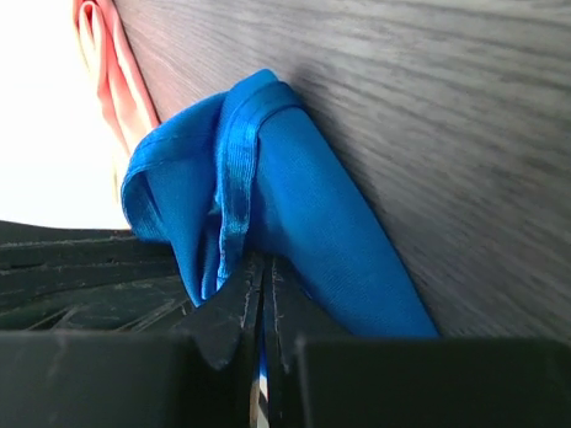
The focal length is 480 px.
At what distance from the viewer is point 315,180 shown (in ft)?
0.370

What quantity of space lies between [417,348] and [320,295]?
0.257ft

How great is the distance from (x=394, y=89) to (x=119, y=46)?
13.00 inches

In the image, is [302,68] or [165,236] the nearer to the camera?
[302,68]

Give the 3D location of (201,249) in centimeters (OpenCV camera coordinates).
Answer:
(-2.5, 1.0, 13.9)

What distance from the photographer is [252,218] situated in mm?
127

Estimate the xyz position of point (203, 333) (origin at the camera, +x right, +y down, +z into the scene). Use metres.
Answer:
(-0.014, 0.021, 0.084)

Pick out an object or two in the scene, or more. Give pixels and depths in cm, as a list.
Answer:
- hemmed napkin (294,207): 11.5 cm

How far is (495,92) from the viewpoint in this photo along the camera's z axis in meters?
0.069

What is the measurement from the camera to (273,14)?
0.409 ft

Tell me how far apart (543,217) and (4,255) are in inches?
5.00

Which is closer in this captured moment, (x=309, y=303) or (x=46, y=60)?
(x=309, y=303)

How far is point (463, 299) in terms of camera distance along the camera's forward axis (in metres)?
0.092

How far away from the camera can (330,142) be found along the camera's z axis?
0.395 ft

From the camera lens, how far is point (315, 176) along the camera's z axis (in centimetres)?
11.3

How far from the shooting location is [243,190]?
12.6 centimetres

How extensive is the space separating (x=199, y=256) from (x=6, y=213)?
2.266 ft

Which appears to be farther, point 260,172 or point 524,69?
point 260,172
